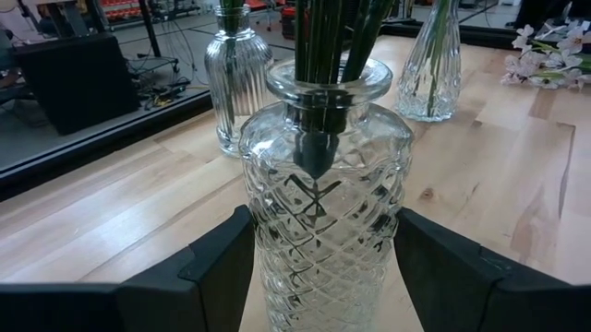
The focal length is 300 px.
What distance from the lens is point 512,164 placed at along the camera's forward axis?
26.3cm

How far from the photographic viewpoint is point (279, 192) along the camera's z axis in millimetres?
89

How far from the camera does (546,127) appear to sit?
31.1 cm

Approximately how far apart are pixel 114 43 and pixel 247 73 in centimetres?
239.7

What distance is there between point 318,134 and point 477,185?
21.4cm

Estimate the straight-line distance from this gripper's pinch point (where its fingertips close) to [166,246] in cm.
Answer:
14.5

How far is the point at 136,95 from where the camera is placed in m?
2.38

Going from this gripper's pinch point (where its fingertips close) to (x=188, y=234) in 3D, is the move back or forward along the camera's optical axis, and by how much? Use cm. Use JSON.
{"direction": "forward", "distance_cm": 10.5}

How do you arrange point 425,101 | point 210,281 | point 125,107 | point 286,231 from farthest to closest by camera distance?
point 125,107 > point 425,101 > point 286,231 > point 210,281

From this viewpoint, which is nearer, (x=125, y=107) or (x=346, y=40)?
(x=346, y=40)

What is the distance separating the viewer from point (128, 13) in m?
3.74

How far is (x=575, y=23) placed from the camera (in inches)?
20.38

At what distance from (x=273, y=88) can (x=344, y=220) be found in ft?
0.15

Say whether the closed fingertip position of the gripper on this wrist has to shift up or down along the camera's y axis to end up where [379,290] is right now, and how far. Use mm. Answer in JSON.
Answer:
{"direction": "down", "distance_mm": 31}

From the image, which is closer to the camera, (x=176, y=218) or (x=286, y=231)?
(x=286, y=231)

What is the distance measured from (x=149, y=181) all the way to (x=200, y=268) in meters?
0.23

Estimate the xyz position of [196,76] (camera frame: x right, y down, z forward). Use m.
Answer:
(-1.023, -0.932, 2.992)

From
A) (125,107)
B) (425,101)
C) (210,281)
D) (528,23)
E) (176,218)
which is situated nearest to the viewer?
(210,281)

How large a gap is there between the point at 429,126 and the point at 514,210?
5.19 inches

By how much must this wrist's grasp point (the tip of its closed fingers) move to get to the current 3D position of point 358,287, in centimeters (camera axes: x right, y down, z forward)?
(1.2, 2.5, 0.1)

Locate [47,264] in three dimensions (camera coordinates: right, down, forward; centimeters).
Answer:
(-16.9, 6.4, 19.9)

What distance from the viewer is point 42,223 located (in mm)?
230

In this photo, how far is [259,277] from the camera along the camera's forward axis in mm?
184

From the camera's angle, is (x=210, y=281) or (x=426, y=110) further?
(x=426, y=110)

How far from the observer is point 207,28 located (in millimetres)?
4154

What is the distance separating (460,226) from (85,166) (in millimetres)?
336

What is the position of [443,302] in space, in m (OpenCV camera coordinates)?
(0.036, 0.033, 0.074)
